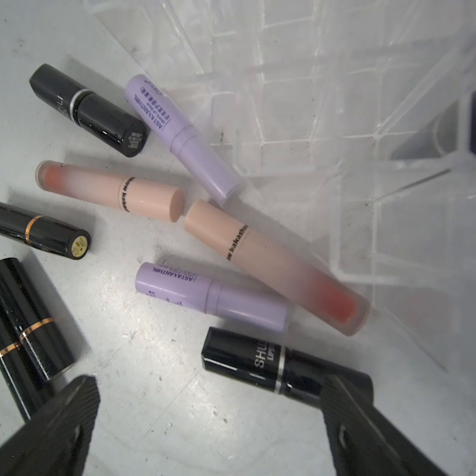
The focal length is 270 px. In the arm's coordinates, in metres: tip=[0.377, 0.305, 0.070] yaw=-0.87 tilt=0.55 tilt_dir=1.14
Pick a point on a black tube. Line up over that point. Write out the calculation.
Black tube: pixel (267, 362)
Where the gripper would land: (228, 353)
Offset right in the picture ≈ 0.019 m
Offset up in the picture ≈ -0.003 m
Picture right, in the arm's axes = (cos(yaw), sin(yaw)) = (cos(-0.87), sin(-0.87)) = (0.645, -0.764)
Picture up, in the arm's axes = (-sin(yaw), cos(yaw)) = (0.764, 0.645)
Move = offset right * picture right + offset up * picture up = 0.019 * (0.645, -0.764) + (-0.003) * (0.764, 0.645) = (0.010, -0.016) m
New position = tip + move = (0.377, 0.305) + (0.010, -0.016) = (0.387, 0.289) m
Length of the move = sqrt(0.010^2 + (-0.016)^2) = 0.019 m
Lined up before moving (within 0.02 m)? 0.019 < 0.02, so yes
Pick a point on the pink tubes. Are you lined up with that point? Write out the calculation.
Pink tubes: pixel (123, 194)
Where the gripper would land: (228, 353)
Offset right in the picture ≈ -0.058 m
Offset up in the picture ≈ 0.074 m
Picture right, in the arm's axes = (cos(yaw), sin(yaw)) = (cos(-0.87), sin(-0.87)) = (0.645, -0.764)
Picture up, in the arm's axes = (-sin(yaw), cos(yaw)) = (0.764, 0.645)
Move = offset right * picture right + offset up * picture up = -0.058 * (0.645, -0.764) + 0.074 * (0.764, 0.645) = (0.019, 0.092) m
New position = tip + move = (0.377, 0.305) + (0.019, 0.092) = (0.396, 0.397) m
Length of the move = sqrt(0.019^2 + 0.092^2) = 0.094 m
Lined up (within 0.02 m)? 0.094 >= 0.02, so no
